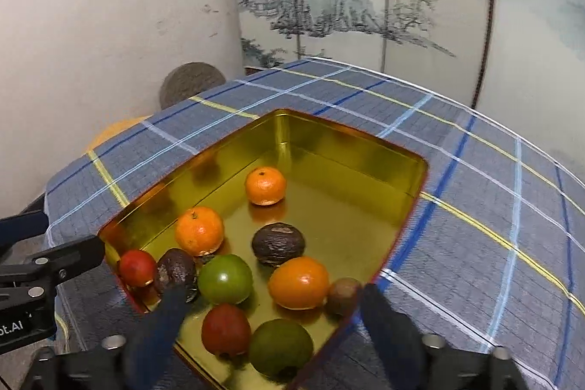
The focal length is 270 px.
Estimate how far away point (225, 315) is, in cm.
14.9
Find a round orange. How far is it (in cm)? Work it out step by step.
Location: (299, 286)
Edge pixels: (268, 288), (329, 278)
Apparent span = √((329 − 268)² + (288 − 278)²) = 62 px
True span ≈ 3.9 cm
Distance from the camera = focal length × true span ÷ apparent span = 270 × 3.9 ÷ 62 = 17.0 cm
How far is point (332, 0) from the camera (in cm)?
89.2
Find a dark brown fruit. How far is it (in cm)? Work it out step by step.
Location: (277, 243)
Edge pixels: (254, 253), (300, 233)
Apparent span = √((300 − 254)² + (253 − 233)²) = 50 px
True span ≈ 3.6 cm
Distance from the camera = focal length × true span ÷ apparent span = 270 × 3.6 ÷ 50 = 19.4 cm
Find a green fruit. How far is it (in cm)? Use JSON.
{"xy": [225, 280], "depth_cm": 16.2}
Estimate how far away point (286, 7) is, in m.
1.076
